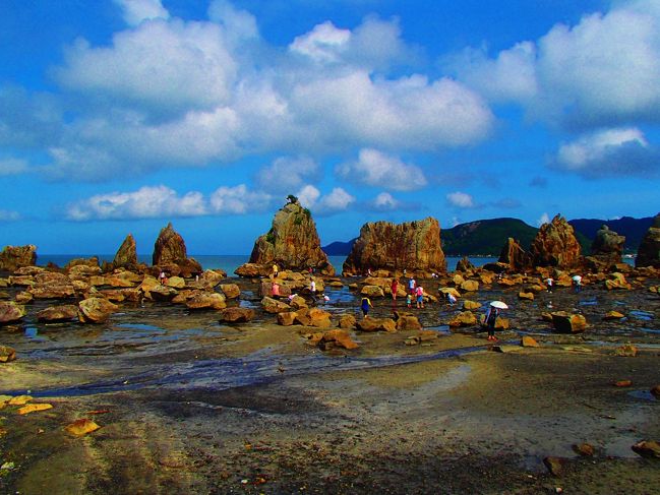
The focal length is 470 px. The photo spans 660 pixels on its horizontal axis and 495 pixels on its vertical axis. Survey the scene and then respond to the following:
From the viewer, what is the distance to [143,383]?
18.1 metres

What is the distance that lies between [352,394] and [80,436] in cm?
837

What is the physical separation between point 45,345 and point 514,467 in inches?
1001

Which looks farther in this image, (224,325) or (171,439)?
(224,325)

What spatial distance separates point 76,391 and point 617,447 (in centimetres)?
1718

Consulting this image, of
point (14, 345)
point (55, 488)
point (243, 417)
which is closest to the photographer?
point (55, 488)

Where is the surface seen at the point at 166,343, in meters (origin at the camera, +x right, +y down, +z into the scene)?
(-9.46, 5.54, 26.91)

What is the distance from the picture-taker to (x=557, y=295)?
179 ft

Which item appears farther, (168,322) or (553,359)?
(168,322)

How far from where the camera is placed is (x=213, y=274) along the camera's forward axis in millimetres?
72853

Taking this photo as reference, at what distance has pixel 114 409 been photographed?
1450cm

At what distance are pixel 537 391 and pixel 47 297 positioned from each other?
48607 millimetres

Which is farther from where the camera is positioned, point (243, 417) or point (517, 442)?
point (243, 417)

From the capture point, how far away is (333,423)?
43.8ft

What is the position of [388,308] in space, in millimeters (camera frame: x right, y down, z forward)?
(5703, 5926, 45034)

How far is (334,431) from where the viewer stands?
1268 centimetres

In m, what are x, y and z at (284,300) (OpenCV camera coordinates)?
(-4.92, 5.71, 50.05)

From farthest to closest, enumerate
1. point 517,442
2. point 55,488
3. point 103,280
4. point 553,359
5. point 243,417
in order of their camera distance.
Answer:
1. point 103,280
2. point 553,359
3. point 243,417
4. point 517,442
5. point 55,488

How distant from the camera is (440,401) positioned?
1523 centimetres

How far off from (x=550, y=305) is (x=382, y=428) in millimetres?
37654

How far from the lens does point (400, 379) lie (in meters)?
18.2

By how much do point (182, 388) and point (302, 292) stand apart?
4157 cm

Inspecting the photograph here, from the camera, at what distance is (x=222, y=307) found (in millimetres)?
42111
